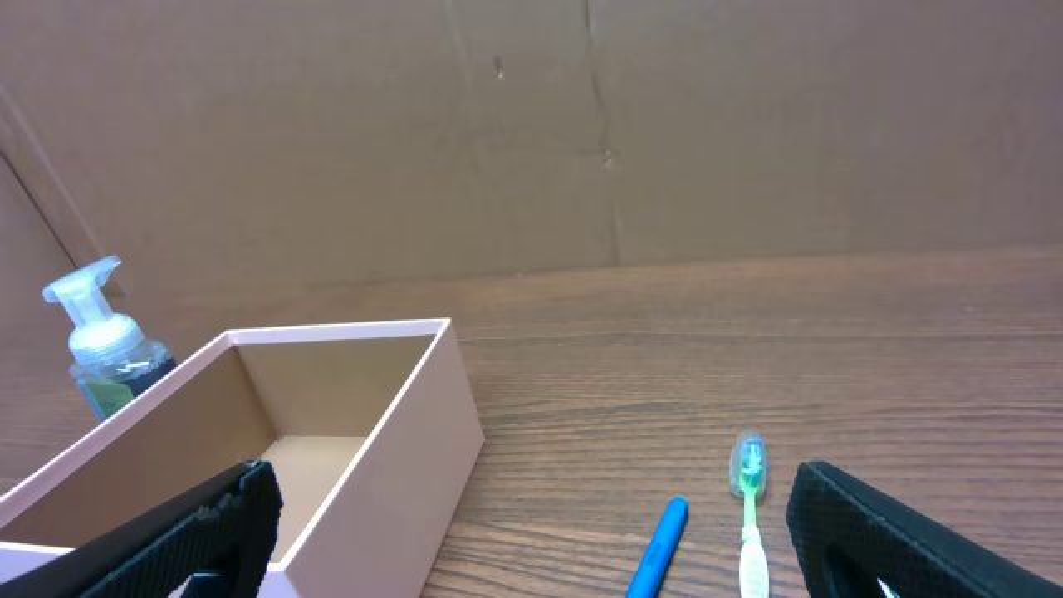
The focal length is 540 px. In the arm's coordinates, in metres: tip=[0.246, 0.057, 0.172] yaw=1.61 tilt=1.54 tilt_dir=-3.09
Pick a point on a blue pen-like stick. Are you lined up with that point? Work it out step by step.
Blue pen-like stick: at (658, 557)
Going straight down, the gripper lands: below the picture
Offset right in the picture ≈ 0.037 m
Offset up in the picture ≈ 0.118 m
Picture right, in the arm's axes = (cos(yaw), sin(yaw)) = (cos(1.61), sin(1.61)) = (-0.039, 0.999)
Picture up, in the arm's axes = (-sin(yaw), cos(yaw)) = (-0.999, -0.039)
Move = offset right × picture right + offset up × picture up = 0.037 × (-0.039, 0.999) + 0.118 × (-0.999, -0.039) = (-0.119, 0.032) m
Goal = tip + move = (0.246, 0.057) + (-0.119, 0.032) = (0.127, 0.089) m
Distance to move = √((-0.119)² + 0.032²) = 0.123 m
Lined up (within 0.02 m)? 0.123 ≥ 0.02, so no
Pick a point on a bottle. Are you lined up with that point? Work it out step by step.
Bottle: at (123, 359)
Going straight down, the gripper lands: below the picture
Offset right in the picture ≈ -0.318 m
Offset up in the picture ≈ 0.257 m
Picture right, in the arm's axes = (cos(yaw), sin(yaw)) = (cos(1.61), sin(1.61)) = (-0.039, 0.999)
Picture up, in the arm's axes = (-sin(yaw), cos(yaw)) = (-0.999, -0.039)
Move = offset right × picture right + offset up × picture up = -0.318 × (-0.039, 0.999) + 0.257 × (-0.999, -0.039) = (-0.244, -0.328) m
Goal = tip + move = (0.246, 0.057) + (-0.244, -0.328) = (0.002, -0.271) m
Distance to move = √((-0.244)² + (-0.328)²) = 0.409 m
Lined up (within 0.02 m)? 0.409 ≥ 0.02, so no
